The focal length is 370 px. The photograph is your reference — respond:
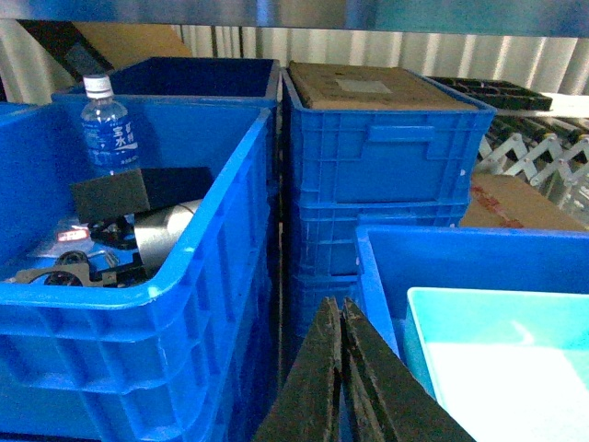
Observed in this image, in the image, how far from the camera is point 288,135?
25.14 inches

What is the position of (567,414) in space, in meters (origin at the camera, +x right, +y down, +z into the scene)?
(0.330, 0.232, 0.465)

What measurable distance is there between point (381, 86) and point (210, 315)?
62.3cm

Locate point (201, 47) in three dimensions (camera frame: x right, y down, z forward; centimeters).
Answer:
(-38.5, -68.6, 139.9)

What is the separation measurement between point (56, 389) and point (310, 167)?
0.45m

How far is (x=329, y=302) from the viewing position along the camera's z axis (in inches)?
3.79

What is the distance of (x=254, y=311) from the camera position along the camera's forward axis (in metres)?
0.54

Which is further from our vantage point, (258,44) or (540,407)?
(258,44)

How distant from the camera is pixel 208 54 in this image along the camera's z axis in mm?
1412

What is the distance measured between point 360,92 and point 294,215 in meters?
0.26

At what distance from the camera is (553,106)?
120.3cm

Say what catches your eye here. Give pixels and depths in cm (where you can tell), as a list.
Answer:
- water bottle (109, 129)
- crate (139, 277)
- tub (506, 360): 52.8 cm

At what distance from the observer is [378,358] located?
0.250ft

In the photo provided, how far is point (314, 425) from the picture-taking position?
0.202ft

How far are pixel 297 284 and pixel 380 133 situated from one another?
318mm

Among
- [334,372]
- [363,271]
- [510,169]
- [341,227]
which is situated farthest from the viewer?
[510,169]

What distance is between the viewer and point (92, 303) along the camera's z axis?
18.6 cm

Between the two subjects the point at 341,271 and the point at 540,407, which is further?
the point at 341,271
